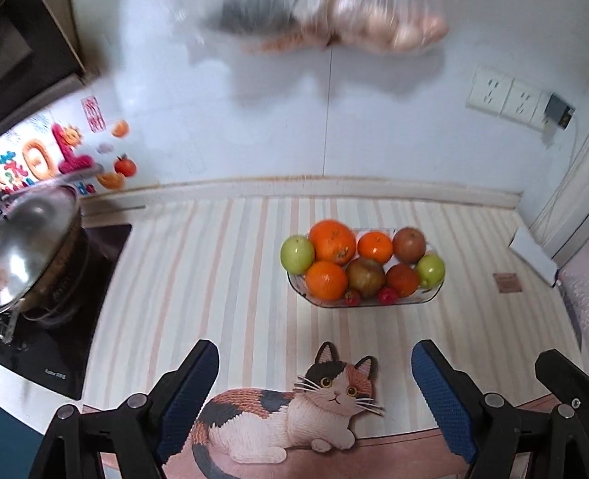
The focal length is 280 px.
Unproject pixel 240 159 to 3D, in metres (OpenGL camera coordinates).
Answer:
(-0.112, 0.165, -0.554)

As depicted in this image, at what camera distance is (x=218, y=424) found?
0.322 m

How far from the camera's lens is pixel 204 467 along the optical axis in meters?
0.277

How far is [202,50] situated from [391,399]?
2.032ft

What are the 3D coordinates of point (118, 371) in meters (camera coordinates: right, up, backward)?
(-0.301, -0.210, -0.366)

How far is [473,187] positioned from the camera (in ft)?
1.912

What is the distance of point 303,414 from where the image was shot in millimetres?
333

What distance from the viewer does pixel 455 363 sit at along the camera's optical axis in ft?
1.195

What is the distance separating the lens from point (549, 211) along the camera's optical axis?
493mm

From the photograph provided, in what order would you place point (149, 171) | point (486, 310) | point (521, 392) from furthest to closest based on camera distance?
point (149, 171), point (486, 310), point (521, 392)

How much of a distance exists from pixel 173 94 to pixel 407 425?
0.662m

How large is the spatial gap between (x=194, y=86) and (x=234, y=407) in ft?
1.710

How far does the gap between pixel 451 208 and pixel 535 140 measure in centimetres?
28.9

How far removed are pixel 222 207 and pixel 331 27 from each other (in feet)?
1.392

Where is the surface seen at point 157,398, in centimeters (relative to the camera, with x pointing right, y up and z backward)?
(-4.3, -4.7, -6.9)

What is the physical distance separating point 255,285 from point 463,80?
1.758ft

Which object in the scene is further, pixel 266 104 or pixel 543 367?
pixel 266 104

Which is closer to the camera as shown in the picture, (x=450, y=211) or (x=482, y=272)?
(x=482, y=272)

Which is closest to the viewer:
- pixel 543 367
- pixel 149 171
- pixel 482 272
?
pixel 543 367

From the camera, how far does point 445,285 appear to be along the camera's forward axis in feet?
1.509

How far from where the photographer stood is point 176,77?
40.5 centimetres

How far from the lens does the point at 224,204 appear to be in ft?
1.987

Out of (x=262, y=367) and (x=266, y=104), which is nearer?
(x=262, y=367)
